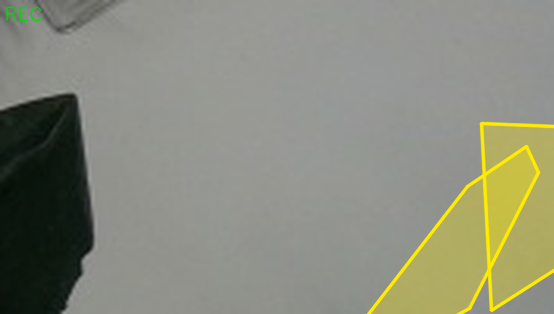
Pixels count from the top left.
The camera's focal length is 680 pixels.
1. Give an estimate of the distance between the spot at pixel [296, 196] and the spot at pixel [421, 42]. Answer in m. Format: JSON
{"result_m": 0.08}
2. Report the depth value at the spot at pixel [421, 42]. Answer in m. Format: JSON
{"result_m": 0.27}
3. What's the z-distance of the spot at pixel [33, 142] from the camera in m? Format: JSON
{"result_m": 0.08}
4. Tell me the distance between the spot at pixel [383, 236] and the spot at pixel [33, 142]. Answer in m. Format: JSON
{"result_m": 0.15}
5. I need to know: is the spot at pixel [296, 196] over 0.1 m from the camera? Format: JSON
{"result": true}
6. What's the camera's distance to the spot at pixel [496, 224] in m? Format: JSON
{"result_m": 0.21}
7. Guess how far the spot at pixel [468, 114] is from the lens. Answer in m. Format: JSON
{"result_m": 0.24}
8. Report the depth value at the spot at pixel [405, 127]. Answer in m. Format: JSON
{"result_m": 0.24}
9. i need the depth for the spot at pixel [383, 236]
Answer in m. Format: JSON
{"result_m": 0.21}
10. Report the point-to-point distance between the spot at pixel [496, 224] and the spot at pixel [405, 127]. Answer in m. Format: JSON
{"result_m": 0.05}
